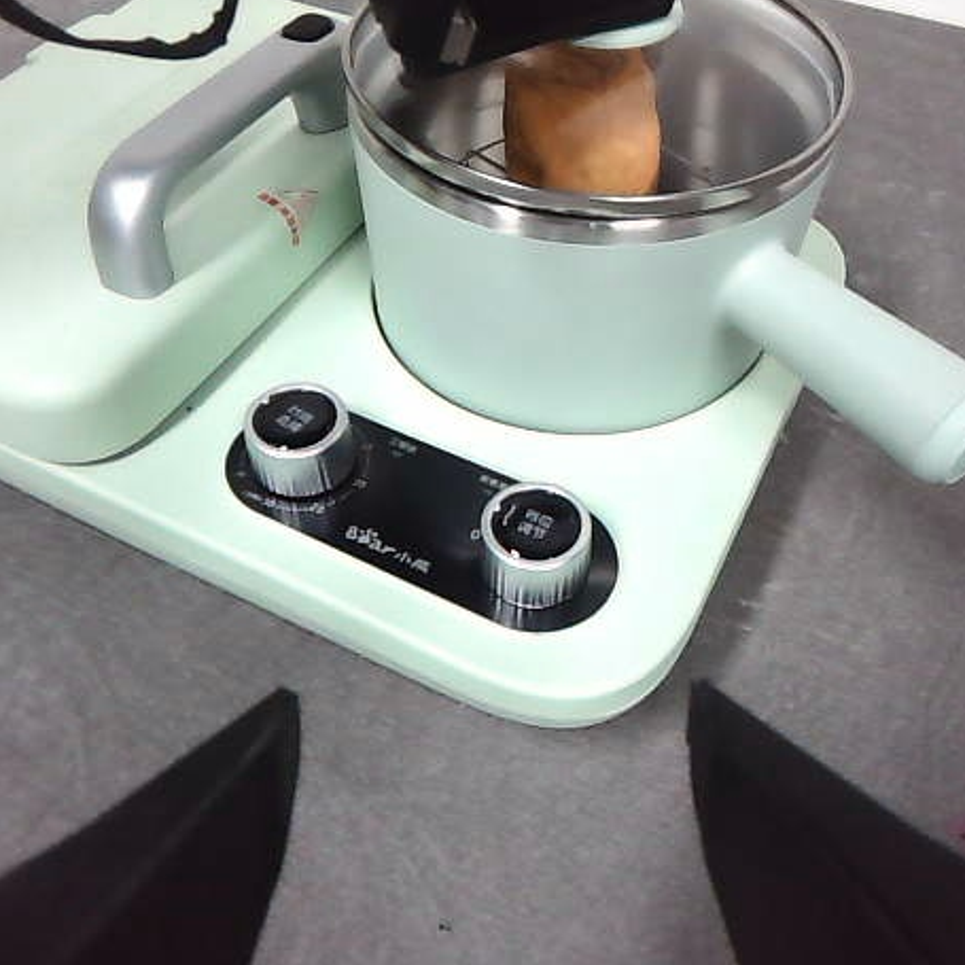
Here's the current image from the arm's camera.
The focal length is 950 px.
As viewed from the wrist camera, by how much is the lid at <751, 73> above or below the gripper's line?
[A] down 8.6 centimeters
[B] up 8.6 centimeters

[B]

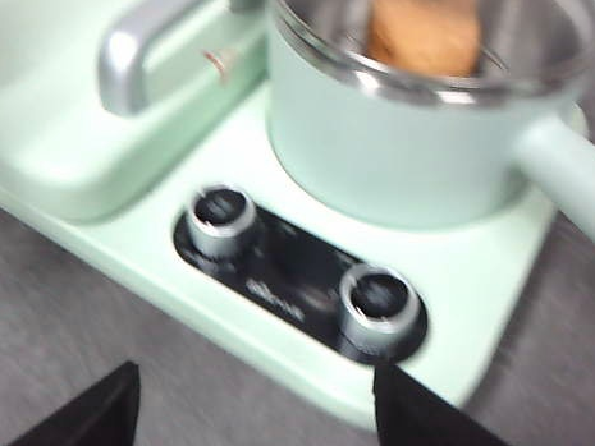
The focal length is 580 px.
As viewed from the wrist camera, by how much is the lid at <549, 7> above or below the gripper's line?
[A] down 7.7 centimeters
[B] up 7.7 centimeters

[B]

